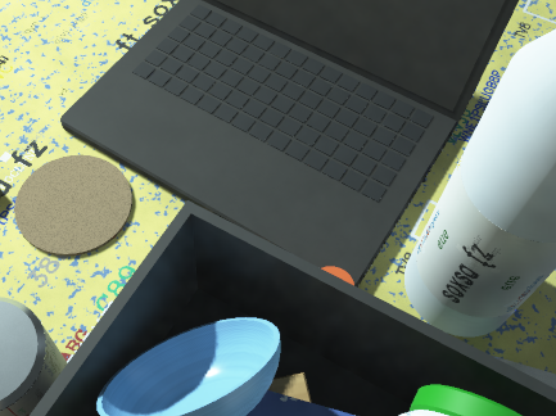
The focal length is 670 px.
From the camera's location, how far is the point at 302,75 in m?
0.641

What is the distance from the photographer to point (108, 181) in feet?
1.891

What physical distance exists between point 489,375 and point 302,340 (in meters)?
0.150

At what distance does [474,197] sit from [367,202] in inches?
6.85

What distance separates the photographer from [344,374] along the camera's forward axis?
1.647 ft

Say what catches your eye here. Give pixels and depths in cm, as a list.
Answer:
- bowl [193,381]: 41.8 cm

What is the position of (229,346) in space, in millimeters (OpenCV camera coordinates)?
(-31, 88, 423)

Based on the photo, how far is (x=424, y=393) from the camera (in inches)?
13.86

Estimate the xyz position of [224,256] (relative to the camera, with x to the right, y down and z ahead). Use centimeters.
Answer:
(-3.7, 3.3, 45.6)

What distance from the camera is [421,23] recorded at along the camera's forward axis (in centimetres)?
57.6

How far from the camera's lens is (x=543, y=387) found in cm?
38.6

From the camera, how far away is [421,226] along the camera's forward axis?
1.895 feet

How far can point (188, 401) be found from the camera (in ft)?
1.320
